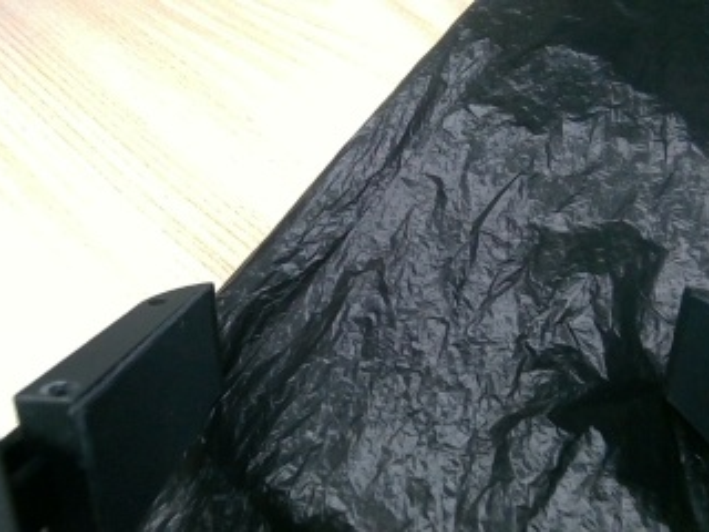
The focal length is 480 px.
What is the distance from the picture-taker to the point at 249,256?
11.3 cm

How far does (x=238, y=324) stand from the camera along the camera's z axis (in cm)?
10.2

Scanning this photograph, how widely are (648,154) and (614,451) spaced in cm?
7.3

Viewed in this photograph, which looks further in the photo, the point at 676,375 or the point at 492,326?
the point at 492,326

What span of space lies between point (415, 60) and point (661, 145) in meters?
0.071

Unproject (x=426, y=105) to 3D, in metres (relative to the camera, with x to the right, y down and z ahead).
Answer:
(0.020, -0.044, 0.131)

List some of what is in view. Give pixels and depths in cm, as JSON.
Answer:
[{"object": "crinkly bag", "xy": [543, 289], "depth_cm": 10.2}]

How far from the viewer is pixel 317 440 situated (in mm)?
91

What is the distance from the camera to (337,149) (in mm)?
126

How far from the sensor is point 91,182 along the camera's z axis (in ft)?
0.418

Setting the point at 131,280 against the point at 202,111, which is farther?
the point at 202,111

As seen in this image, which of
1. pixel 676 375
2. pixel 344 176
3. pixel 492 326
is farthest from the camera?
pixel 344 176

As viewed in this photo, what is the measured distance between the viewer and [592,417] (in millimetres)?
89

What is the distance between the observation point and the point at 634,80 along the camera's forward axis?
127 millimetres

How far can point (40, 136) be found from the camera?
13.7cm

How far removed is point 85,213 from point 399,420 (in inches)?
3.58

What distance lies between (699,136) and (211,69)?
135mm

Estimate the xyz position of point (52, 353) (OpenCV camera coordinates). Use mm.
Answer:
(-63, 18, 106)
